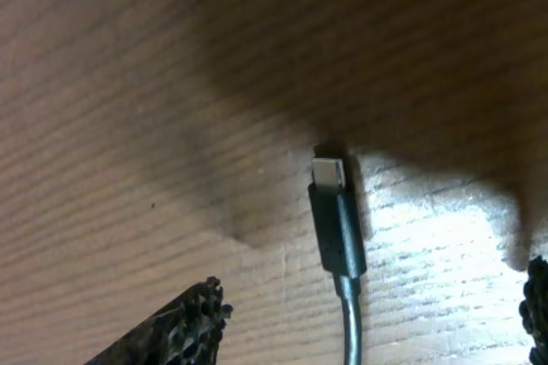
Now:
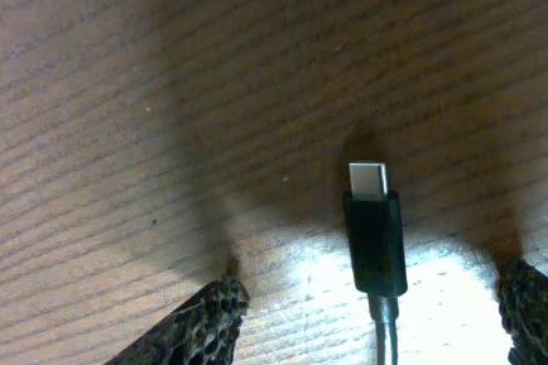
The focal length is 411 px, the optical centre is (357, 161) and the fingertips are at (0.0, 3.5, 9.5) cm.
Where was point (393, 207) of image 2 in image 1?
[346, 201]
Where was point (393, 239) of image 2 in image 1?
[350, 227]
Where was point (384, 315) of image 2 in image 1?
[346, 292]
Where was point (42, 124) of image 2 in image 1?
[56, 122]
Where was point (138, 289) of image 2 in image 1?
[144, 262]
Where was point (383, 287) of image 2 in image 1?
[343, 268]
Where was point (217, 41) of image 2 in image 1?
[194, 51]
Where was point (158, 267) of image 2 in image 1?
[160, 243]
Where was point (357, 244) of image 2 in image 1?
[321, 230]
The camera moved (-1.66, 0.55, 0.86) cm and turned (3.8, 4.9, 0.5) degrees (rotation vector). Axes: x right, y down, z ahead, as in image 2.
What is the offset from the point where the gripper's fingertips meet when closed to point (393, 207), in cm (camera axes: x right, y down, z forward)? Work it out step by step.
In image 1: (346, 201)
Lens distortion: small
Corrected for the turn = (346, 201) rotated by (-3.8, -4.9, -0.5) degrees = (311, 229)
Disparity in x = 311 - 393 = -82 px
Pixels from centre = 311 - 357 = -46 px
Depth = (focal length * move right - pixels from centre * move ahead) / disparity = (411 * (-1.66) - (-46) * 0.86) / (-82) = (-682.26 - (-39.56)) / (-82) = -642.7 / (-82) = 7.8 cm
Right of the camera = (x - centre x) * depth / focal length = (393 - 357) * 7.8 / 411 = 0.7 cm
Down from the camera = (y - centre y) * depth / focal length = (207 - 161) * 7.8 / 411 = 0.9 cm
Offset = (right, down, depth) - fingertips = (0.7, 0.9, 7.8) - (0.0, 3.5, 9.5) = (0.7, -2.6, -1.7) cm
Would the fingertips close on that exact spot? no
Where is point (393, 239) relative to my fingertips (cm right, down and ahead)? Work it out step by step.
In image 1: (350, 227)
Lens distortion: small
Corrected for the turn = (350, 227) rotated by (-3.8, -4.9, -0.5) degrees = (315, 256)
Disparity in x = 315 - 393 = -78 px
Pixels from centre = 315 - 357 = -42 px
Depth = (focal length * move right - pixels from centre * move ahead) / disparity = (411 * (-1.66) - (-42) * 0.86) / (-78) = (-682.26 - (-36.12)) / (-78) = -646.14 / (-78) = 8.3 cm
Right of the camera = (x - centre x) * depth / focal length = (393 - 357) * 8.3 / 411 = 0.7 cm
Down from the camera = (y - centre y) * depth / focal length = (239 - 161) * 8.3 / 411 = 1.6 cm
Offset = (right, down, depth) - fingertips = (0.7, 1.6, 8.3) - (0.0, 3.5, 9.5) = (0.7, -1.9, -1.2) cm
Would the fingertips close on that exact spot? no
